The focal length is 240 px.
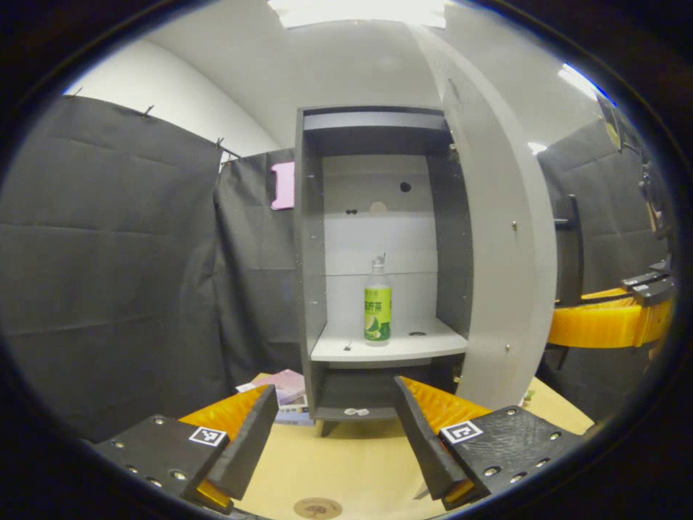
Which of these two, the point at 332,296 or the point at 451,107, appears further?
the point at 332,296

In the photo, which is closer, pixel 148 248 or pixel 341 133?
pixel 341 133

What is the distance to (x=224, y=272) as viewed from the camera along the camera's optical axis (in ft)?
3.58

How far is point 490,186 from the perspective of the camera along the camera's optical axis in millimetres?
357

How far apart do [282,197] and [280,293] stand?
1.921ft

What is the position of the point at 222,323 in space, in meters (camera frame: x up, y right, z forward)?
(-0.380, -0.644, 1.044)

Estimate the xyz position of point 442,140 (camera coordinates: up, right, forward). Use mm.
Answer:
(385, 285, 538)

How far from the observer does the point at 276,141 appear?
2724 mm

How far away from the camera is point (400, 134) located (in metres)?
0.54

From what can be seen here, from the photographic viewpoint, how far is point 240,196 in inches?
46.41

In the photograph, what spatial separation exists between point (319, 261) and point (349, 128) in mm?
424

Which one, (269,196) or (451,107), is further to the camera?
(269,196)

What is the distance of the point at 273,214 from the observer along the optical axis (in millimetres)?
1175

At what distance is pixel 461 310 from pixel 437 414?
0.52 m

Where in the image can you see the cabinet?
(380,260)

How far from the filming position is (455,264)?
592 mm

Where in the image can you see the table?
(340, 462)

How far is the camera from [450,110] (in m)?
0.42

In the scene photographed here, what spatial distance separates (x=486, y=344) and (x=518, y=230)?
253 mm
